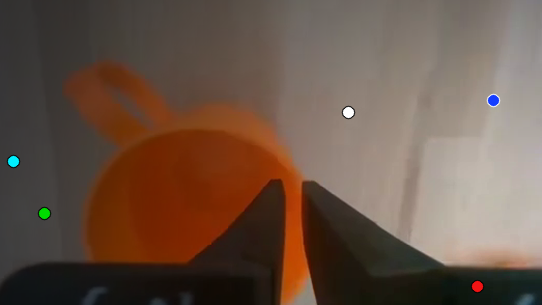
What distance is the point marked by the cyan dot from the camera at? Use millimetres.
224 millimetres
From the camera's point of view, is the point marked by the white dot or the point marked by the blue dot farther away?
The point marked by the blue dot
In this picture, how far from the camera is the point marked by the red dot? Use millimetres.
38 millimetres
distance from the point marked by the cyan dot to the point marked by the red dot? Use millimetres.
272 millimetres
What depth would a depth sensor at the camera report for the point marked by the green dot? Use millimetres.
235 millimetres
